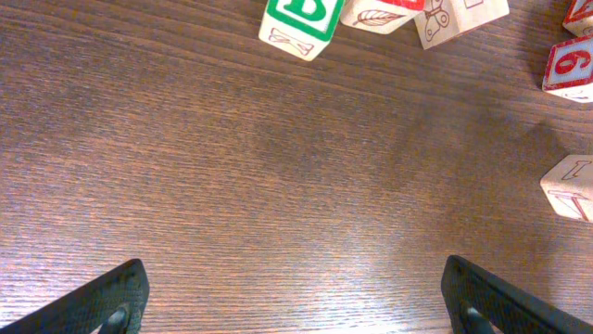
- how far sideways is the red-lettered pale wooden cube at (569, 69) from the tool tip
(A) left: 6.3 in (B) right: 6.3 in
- B
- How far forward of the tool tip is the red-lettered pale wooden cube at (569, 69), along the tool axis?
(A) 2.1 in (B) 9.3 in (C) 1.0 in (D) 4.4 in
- D
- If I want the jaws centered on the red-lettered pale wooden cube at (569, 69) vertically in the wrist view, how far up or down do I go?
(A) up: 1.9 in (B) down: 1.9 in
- A
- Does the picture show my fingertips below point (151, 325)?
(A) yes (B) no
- B
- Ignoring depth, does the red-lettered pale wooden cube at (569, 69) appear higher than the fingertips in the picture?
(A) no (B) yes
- B
